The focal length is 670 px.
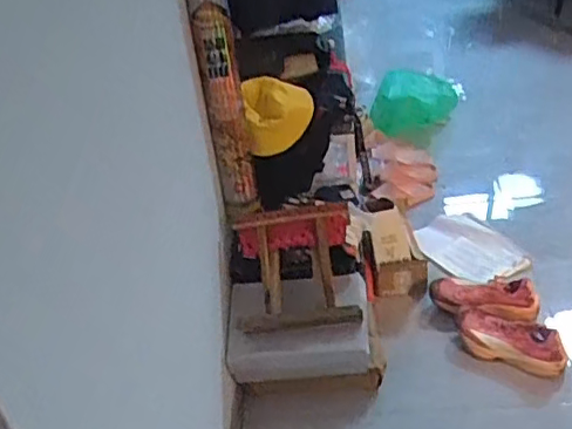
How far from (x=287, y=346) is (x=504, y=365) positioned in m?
0.53

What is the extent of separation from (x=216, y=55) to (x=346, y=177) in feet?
1.55

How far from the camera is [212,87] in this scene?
4.798 ft

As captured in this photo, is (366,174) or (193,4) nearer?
(193,4)

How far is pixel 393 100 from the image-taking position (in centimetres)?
241.9

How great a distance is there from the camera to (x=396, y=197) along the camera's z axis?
6.879ft

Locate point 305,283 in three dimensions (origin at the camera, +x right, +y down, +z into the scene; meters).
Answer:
(0.044, 0.157, 1.533)

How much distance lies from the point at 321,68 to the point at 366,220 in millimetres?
427

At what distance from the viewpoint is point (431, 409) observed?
1499mm

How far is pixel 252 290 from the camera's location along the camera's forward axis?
5.034 ft

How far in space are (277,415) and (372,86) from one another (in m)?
1.62

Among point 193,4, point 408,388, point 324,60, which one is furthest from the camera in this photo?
point 324,60

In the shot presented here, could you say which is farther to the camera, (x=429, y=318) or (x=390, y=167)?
(x=390, y=167)

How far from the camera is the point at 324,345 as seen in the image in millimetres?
1420

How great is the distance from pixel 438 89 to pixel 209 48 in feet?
3.85

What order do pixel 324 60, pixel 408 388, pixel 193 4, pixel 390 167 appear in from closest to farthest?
pixel 193 4 → pixel 408 388 → pixel 324 60 → pixel 390 167

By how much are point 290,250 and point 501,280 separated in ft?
1.89

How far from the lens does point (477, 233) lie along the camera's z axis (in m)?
1.93

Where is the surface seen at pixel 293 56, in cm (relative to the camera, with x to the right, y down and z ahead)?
(2.0, -40.6, 171.6)

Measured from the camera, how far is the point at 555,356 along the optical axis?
1.52m

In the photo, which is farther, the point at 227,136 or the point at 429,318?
the point at 429,318

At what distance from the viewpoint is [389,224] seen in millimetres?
1666

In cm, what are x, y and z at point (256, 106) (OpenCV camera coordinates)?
(-7.0, -25.2, 155.2)
